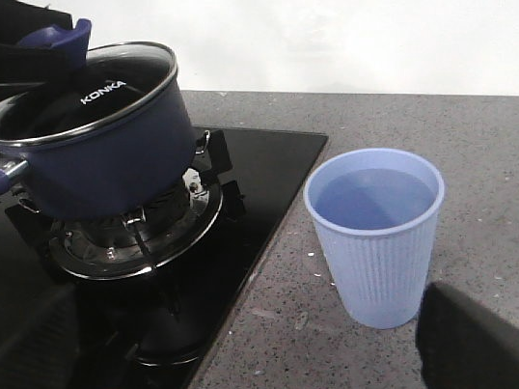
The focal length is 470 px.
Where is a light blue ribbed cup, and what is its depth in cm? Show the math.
Location: (373, 200)
Edge pixels: (349, 313), (383, 149)
Span in pixels = sqrt((383 - 349)^2 + (313 - 149)^2) = 167 px
Real span ≈ 11.9 cm
Distance from the camera = focal length * real span / span in pixels = 470 * 11.9 / 167 = 33.5 cm
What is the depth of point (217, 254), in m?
0.423
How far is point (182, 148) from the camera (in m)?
0.407
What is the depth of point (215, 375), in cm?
33.3
